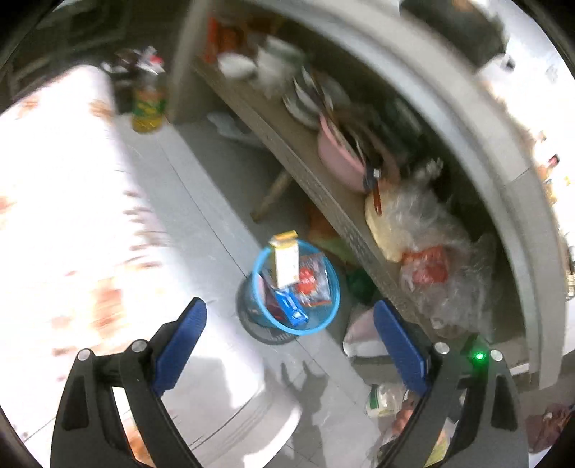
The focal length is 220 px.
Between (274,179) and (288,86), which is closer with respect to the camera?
(288,86)

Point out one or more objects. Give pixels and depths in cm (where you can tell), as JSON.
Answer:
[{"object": "round blue plastic mesh basket", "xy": [325, 320]}, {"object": "white-and-yellow cardboard box", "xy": [285, 263], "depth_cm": 53.5}, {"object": "clear red-printed snack wrapper", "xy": [312, 284]}]

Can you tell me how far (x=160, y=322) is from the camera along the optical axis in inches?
6.52

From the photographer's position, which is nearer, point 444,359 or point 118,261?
point 444,359

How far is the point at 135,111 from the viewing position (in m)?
0.652

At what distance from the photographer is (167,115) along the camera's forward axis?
2.617ft

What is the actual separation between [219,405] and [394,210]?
727 millimetres

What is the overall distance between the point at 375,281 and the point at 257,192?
0.590 meters

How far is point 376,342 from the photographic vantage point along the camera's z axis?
0.655 m

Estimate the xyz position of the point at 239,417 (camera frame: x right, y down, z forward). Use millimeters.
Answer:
(-148, 550, 510)

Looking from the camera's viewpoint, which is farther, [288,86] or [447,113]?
[288,86]

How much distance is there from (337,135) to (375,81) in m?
0.407

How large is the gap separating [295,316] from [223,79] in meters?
0.776

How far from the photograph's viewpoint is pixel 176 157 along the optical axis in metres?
0.783

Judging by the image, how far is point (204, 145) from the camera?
2.865ft

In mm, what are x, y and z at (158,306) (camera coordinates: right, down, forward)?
(-119, 60, 171)

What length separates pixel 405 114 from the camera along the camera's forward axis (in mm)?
585

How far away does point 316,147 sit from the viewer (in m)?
0.592
